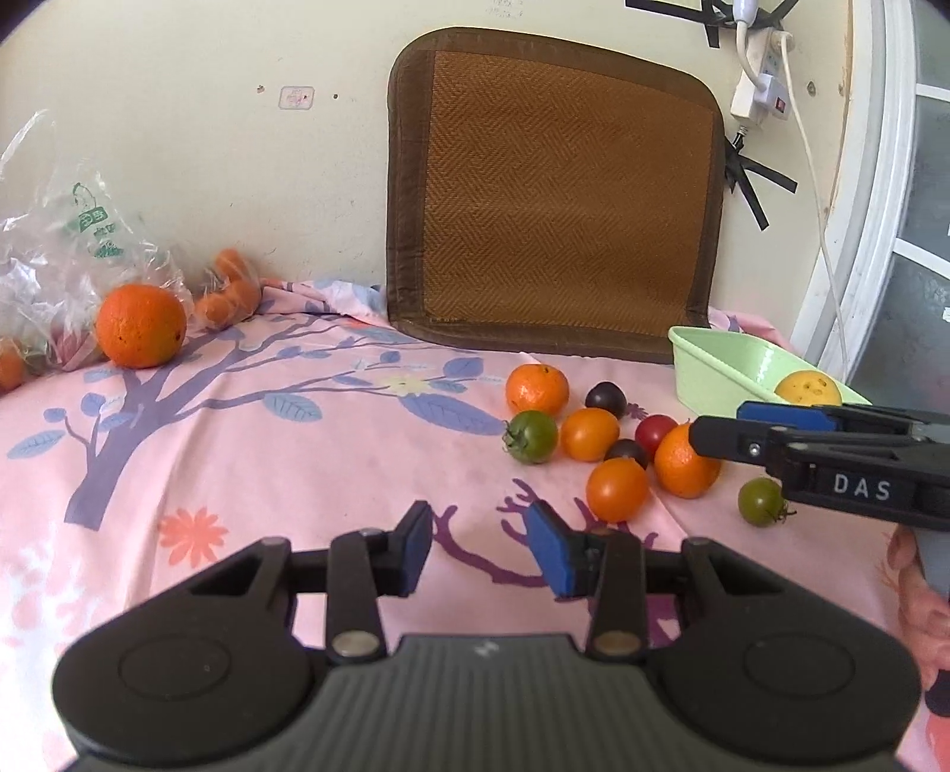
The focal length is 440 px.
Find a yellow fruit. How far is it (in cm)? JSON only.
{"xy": [806, 387], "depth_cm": 28.1}
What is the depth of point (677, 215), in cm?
44.7
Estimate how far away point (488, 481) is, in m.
0.218
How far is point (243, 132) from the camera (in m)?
0.324
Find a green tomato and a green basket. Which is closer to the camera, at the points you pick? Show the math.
Green tomato: at (529, 438), depth ~ 22.5 cm
Green basket: at (724, 371), depth ~ 28.4 cm
Depths: 22.5 < 28.4
Answer: green tomato
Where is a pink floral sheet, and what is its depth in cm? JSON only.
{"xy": [308, 421], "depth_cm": 23.6}
